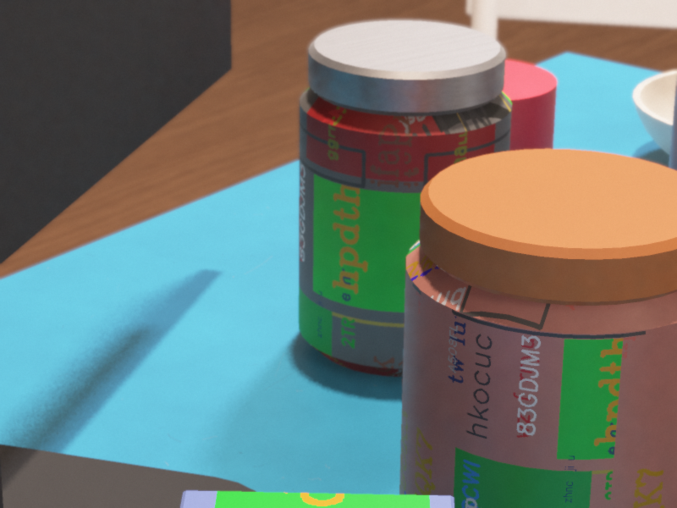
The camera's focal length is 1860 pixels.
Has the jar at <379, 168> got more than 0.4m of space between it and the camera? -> Yes.
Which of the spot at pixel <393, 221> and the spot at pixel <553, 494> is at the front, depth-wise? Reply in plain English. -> Looks like the spot at pixel <553, 494>.
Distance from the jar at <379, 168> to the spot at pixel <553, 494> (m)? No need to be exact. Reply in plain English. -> Around 0.17m.
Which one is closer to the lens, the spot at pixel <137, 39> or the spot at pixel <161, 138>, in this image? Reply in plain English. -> Looks like the spot at pixel <137, 39>.
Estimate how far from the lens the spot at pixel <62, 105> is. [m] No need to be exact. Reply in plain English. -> Around 0.55m.
